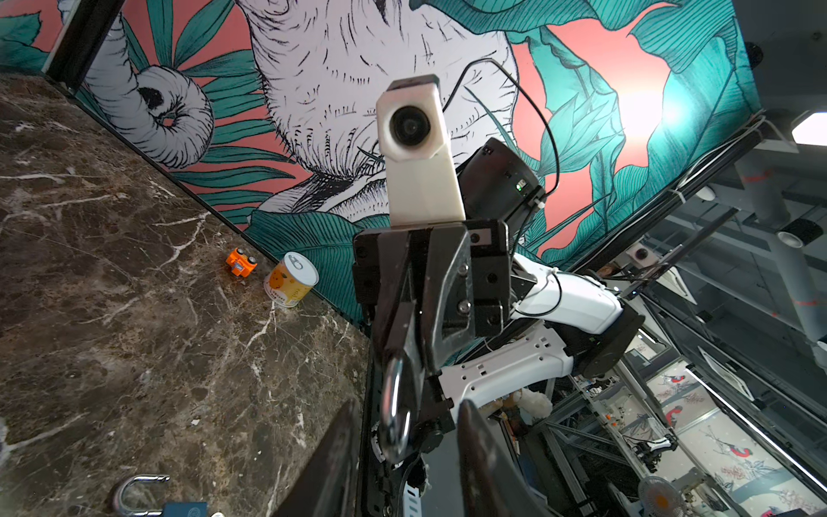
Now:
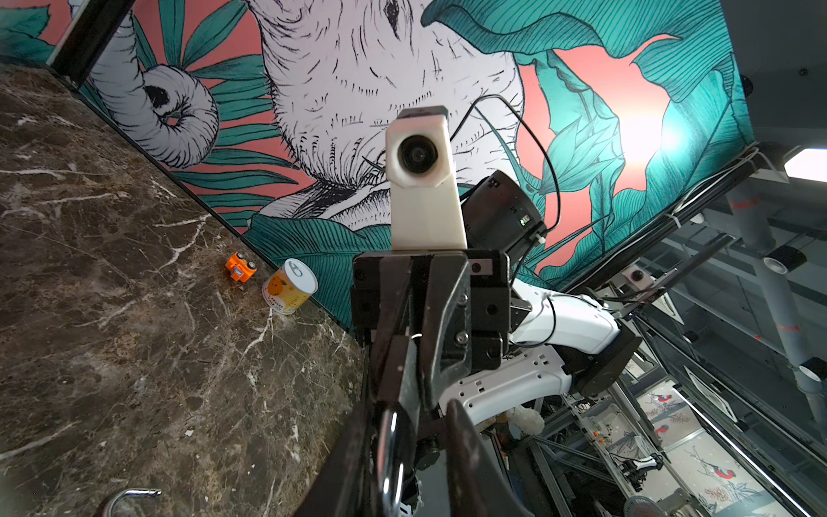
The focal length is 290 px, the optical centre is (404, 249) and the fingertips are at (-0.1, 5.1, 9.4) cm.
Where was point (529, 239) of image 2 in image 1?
[528, 205]
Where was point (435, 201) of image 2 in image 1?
[430, 174]
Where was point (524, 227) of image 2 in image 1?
[521, 193]
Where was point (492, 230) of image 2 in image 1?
[489, 199]
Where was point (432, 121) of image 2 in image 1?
[423, 90]
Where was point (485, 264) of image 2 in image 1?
[484, 234]
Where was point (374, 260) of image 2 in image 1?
[373, 237]
